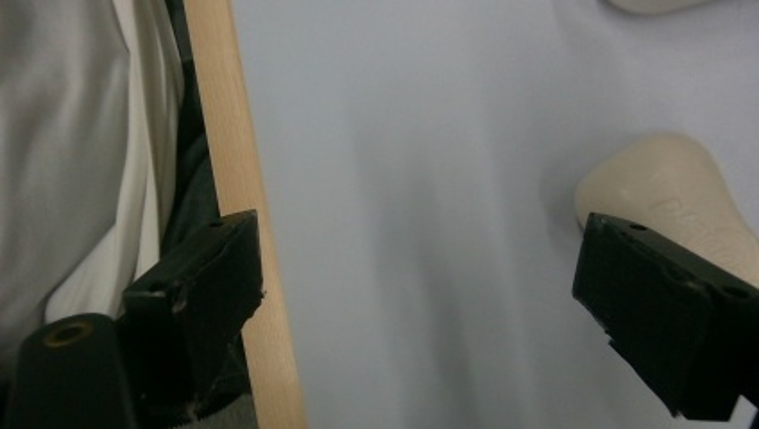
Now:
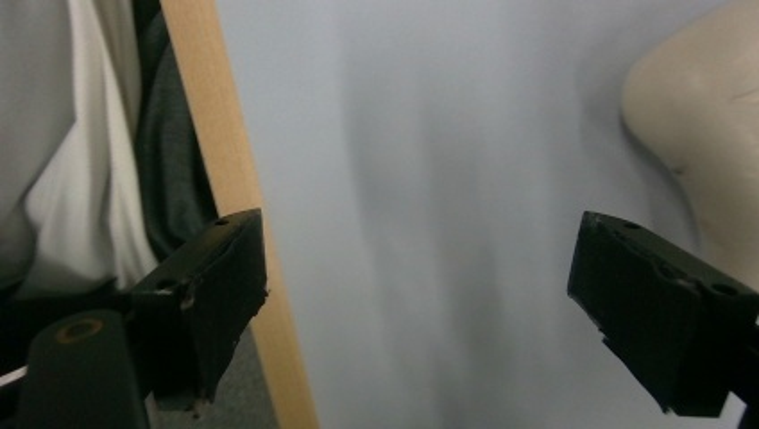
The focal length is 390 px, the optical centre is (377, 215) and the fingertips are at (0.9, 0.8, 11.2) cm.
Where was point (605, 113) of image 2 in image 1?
[566, 218]
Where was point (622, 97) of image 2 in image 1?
[575, 205]
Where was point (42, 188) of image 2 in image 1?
[68, 288]
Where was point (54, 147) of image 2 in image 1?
[88, 249]
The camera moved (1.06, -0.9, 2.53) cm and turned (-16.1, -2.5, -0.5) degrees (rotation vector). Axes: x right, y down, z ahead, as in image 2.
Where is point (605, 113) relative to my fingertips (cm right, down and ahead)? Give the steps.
Match in image 1: (566, 218)
Lens distortion: small
Without the rotation = (566, 218) rotated by (16.1, 2.5, 0.5) degrees = (596, 106)
Parallax in x = 596 - 605 = -9 px, too small to triangulate
Estimated depth ≈ 13.3 cm
Right of the camera = (x - centre x) * depth / focal length = (605 - 377) * 13.3 / 390 = 7.8 cm
Down from the camera = (y - centre y) * depth / focal length = (113 - 215) * 13.3 / 390 = -3.5 cm
Offset = (right, down, depth) - fingertips = (7.8, -3.5, 13.3) - (0.9, 0.8, 11.2) = (6.9, -4.3, 2.1) cm
Would the fingertips close on that exact spot? no
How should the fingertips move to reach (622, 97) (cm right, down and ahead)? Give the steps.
Match in image 1: (575, 205)
Lens distortion: small
Without the rotation = (575, 205) rotated by (16.1, 2.5, 0.5) degrees = (608, 92)
Parallax in x = 608 - 622 = -14 px
Pixels from centre = 608 - 377 = 231 px
Depth = (focal length * move right - pixels from centre * move ahead) / parallax = (390 * 1.06 - 231 * 2.53) / (-14) = (413.4 - 584.43) / (-14) = -171.03 / (-14) = 12.2 cm
Right of the camera = (x - centre x) * depth / focal length = (622 - 377) * 12.2 / 390 = 7.7 cm
Down from the camera = (y - centre y) * depth / focal length = (97 - 215) * 12.2 / 390 = -3.7 cm
Offset = (right, down, depth) - fingertips = (7.7, -3.7, 12.2) - (0.9, 0.8, 11.2) = (6.8, -4.5, 1.0) cm
Would the fingertips close on that exact spot? no
